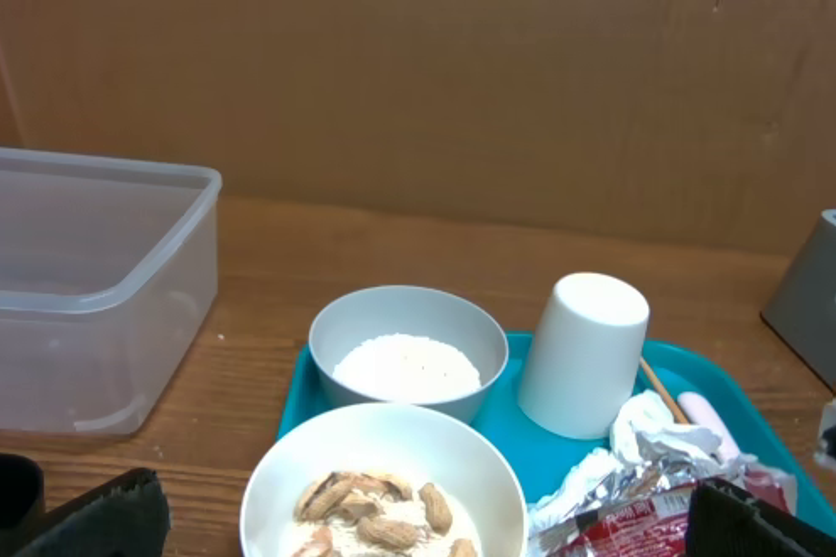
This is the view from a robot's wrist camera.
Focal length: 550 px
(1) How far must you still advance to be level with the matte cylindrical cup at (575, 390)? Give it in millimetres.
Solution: Approx. 199 mm.
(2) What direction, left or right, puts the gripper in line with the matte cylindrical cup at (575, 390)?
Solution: Right.
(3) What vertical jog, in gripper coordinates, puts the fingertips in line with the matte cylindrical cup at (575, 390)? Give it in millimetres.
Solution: Down by 116 mm.
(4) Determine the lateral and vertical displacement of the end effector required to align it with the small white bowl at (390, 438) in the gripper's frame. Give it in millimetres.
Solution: Left by 19 mm / down by 113 mm.
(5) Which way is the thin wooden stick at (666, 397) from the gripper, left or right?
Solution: Right.
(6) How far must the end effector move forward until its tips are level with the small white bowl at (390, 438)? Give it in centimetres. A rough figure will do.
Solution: Approx. 15 cm.
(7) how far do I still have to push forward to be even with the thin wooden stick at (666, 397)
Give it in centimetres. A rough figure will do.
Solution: Approx. 22 cm.
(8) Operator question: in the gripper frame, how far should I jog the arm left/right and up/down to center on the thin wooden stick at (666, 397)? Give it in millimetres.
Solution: Right by 151 mm / down by 134 mm.
